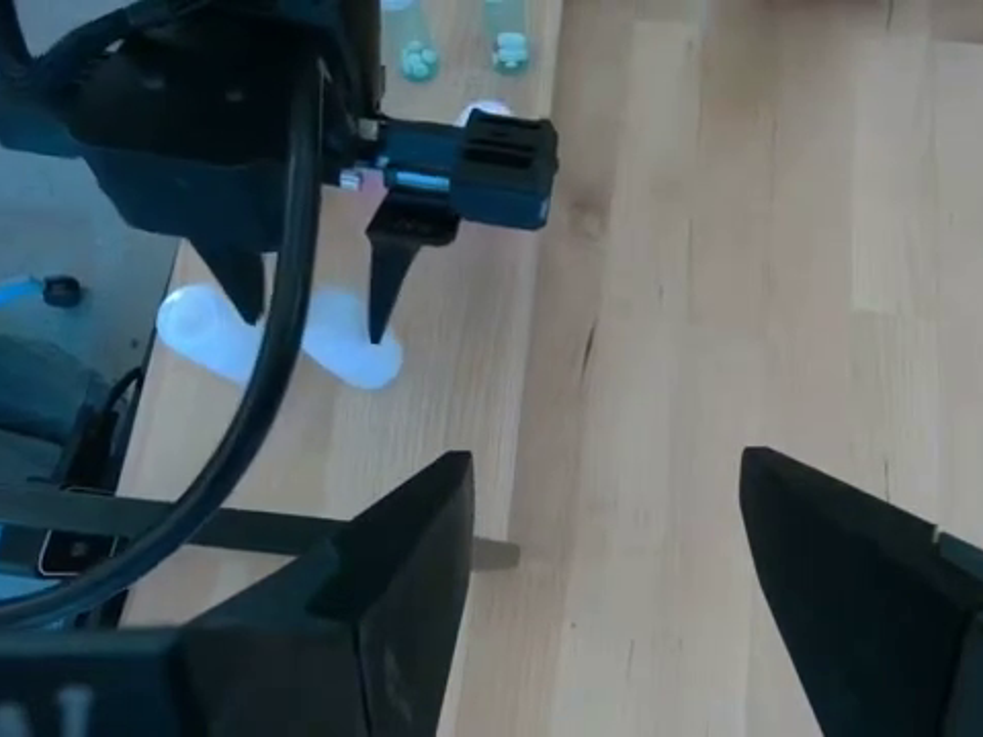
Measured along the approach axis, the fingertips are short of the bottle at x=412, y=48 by 31 centimeters.
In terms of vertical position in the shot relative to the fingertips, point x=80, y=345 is further up.
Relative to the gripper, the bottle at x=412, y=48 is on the left.
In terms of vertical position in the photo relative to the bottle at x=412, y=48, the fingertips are further down.
